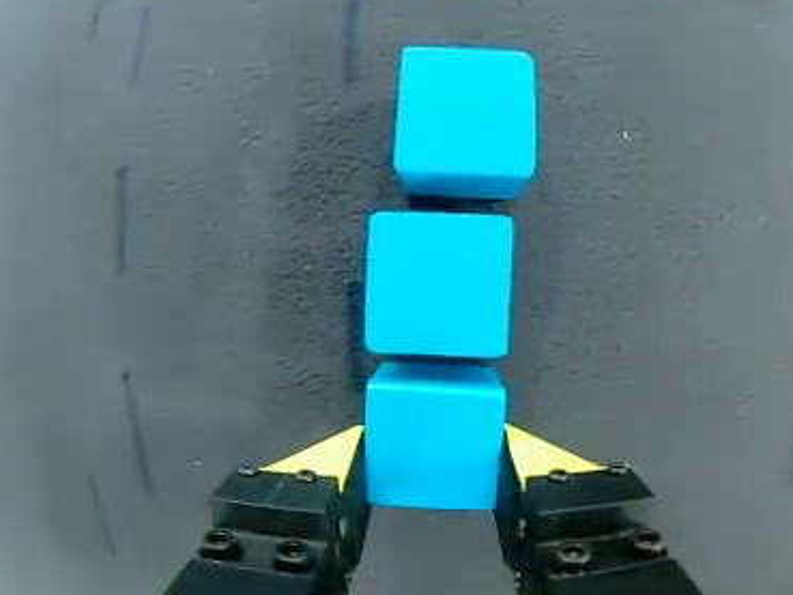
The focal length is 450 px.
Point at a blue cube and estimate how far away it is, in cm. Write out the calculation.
Location: (465, 102)
Edges: (396, 123), (536, 123)
Apparent size = 536 - 396 = 140 px
True size ≈ 3.0 cm
Distance from the camera = focal length * true size / apparent size = 450 * 3.0 / 140 = 9.6 cm
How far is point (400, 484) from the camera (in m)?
0.10
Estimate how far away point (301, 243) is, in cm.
12.5
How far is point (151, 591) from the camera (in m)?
0.12
